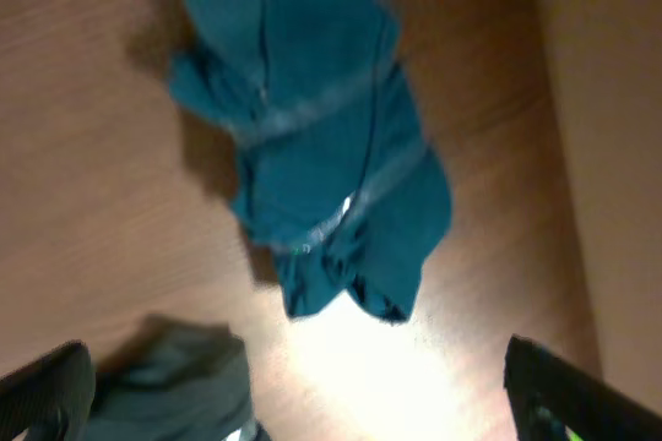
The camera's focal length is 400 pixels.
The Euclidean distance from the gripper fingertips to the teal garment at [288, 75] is 17 cm.
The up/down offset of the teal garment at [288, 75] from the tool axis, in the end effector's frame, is 5 cm up.
